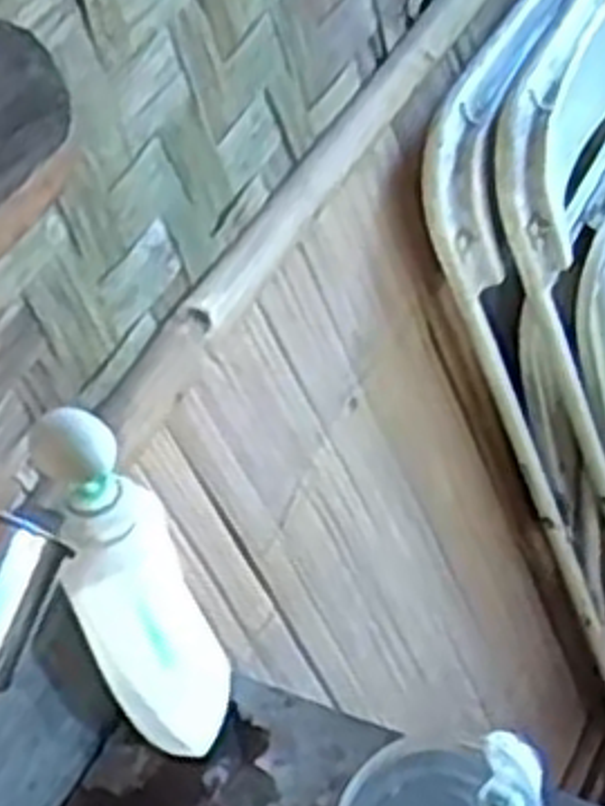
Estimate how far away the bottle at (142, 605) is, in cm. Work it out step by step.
Opposite edges: (54, 409), (204, 758)
Real span ≈ 21.1 cm
Span in pixels = √((204 - 54)² + (758 - 409)²) = 380 px
Focal length ≈ 1340 px
Depth = focal length · real span / span in pixels = 1340 · 21.1 / 380 = 74.4 cm
